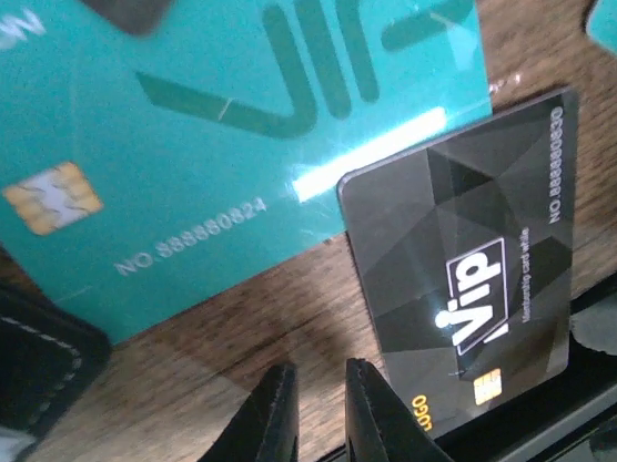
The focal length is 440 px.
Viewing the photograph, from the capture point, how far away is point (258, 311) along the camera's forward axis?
88mm

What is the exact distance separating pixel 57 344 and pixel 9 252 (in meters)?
0.02

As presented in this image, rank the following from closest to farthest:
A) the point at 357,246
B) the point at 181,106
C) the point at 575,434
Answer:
the point at 181,106 → the point at 357,246 → the point at 575,434

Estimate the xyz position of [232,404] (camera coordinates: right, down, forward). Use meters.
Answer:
(-0.017, 0.038, 0.096)

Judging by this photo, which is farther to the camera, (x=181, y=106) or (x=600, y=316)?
(x=600, y=316)

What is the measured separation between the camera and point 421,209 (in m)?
0.09

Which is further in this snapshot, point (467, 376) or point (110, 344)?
point (467, 376)

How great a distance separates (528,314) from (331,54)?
8.7cm

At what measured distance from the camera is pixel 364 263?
91mm

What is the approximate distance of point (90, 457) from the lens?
0.09m

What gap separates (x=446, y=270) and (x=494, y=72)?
0.04 m

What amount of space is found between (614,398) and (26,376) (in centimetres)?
16.7

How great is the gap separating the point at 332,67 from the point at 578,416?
5.48 inches

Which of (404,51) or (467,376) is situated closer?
(404,51)

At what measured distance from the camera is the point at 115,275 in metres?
0.07

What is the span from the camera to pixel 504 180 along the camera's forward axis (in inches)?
3.64

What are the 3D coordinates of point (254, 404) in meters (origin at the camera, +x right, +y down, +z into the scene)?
(-0.009, 0.029, 0.073)

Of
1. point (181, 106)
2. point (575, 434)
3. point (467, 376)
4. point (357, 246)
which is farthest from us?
point (575, 434)

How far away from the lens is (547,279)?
0.11m

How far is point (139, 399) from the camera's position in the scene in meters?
0.09

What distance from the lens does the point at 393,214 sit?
0.09 m

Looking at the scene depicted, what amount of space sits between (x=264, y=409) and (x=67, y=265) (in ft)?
0.13

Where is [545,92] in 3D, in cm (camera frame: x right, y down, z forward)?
(4.8, -2.8, 8.7)
